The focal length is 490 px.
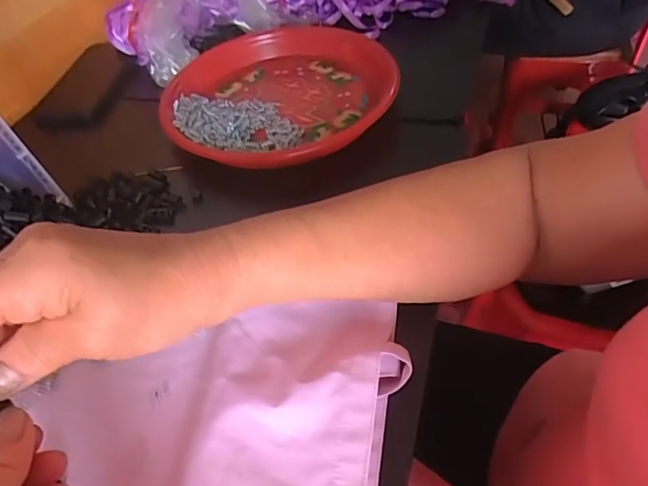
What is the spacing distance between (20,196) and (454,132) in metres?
0.385

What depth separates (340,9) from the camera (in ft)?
2.043

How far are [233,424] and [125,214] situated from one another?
0.219 meters

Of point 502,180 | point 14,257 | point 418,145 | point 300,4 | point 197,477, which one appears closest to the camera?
point 14,257

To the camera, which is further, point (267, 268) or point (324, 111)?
point (324, 111)

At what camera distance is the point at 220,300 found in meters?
0.234

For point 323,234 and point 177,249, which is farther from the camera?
point 323,234

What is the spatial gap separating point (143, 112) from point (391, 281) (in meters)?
0.388

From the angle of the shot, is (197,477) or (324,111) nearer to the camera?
(197,477)

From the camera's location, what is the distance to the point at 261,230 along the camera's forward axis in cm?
25.6

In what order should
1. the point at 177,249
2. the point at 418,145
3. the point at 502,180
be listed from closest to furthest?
1. the point at 177,249
2. the point at 502,180
3. the point at 418,145

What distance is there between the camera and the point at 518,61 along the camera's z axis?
109.2 centimetres

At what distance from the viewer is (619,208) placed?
0.872ft

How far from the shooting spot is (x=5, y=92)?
558 millimetres

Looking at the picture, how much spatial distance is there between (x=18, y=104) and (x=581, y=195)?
23.51 inches

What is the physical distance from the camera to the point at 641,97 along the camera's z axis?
0.865 m

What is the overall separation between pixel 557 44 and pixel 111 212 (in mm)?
1000

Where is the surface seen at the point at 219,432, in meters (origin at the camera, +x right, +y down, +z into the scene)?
(-0.057, 0.104, 0.269)

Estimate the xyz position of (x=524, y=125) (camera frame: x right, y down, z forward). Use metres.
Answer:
(0.608, -0.355, 1.493)

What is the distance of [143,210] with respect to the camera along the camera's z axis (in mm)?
416

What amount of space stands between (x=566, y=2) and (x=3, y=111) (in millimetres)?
996

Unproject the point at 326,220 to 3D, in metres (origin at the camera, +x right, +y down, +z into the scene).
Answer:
(0.002, -0.013, 0.270)

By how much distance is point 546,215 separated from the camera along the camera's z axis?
301 millimetres
